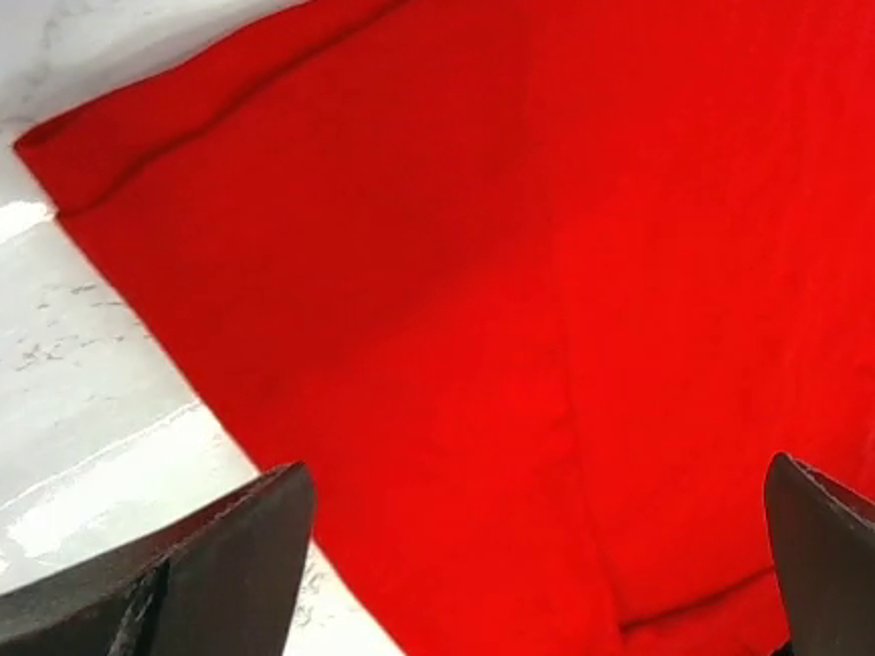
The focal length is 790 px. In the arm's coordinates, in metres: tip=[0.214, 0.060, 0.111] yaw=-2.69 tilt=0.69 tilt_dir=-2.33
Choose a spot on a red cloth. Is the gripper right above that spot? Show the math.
Red cloth: pixel (524, 235)
Spot straight below the gripper: (299, 255)
Gap right in the picture ≈ 0.076 m
Gap up in the picture ≈ -0.019 m (measured in the arm's xy plane; from this camera angle, the point appears above the landing spot)
Picture right, in the arm's axes = (cos(yaw), sin(yaw)) = (cos(-2.69), sin(-2.69)) = (-0.900, -0.436)
Picture up, in the arm's axes = (-sin(yaw), cos(yaw)) = (0.436, -0.900)
Move = gap right × picture right + gap up × picture up = 0.076 × (-0.900, -0.436) + (-0.019) × (0.436, -0.900) = (-0.077, -0.016) m
Target = tip + move = (0.214, 0.060) + (-0.077, -0.016) = (0.137, 0.044) m
Distance to move = √((-0.077)² + (-0.016)²) = 0.079 m
Lined up (within 0.02 m)? 0.079 ≥ 0.02, so no
